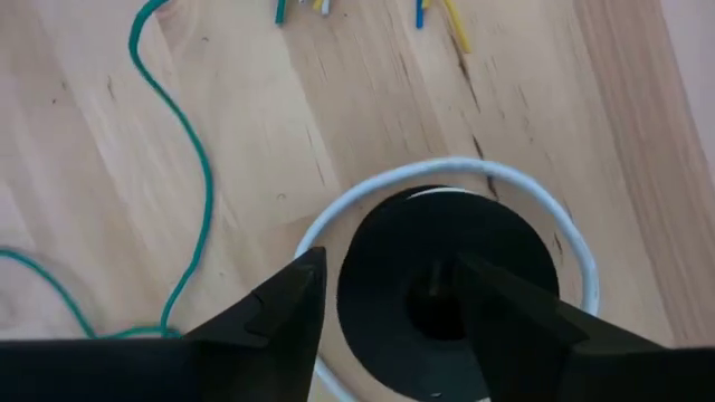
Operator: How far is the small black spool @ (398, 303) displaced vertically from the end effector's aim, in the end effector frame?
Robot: down 0.016 m
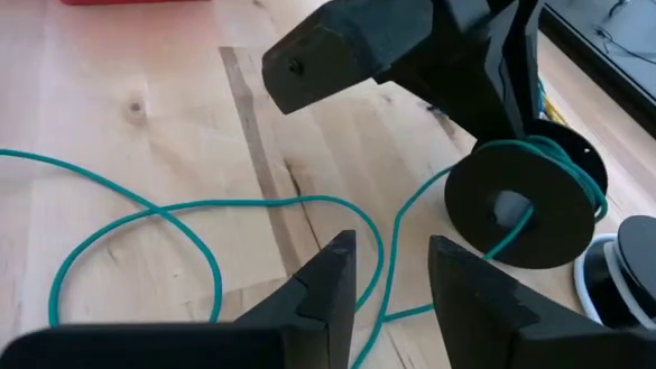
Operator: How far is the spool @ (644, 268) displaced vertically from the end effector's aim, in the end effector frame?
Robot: down 0.043 m
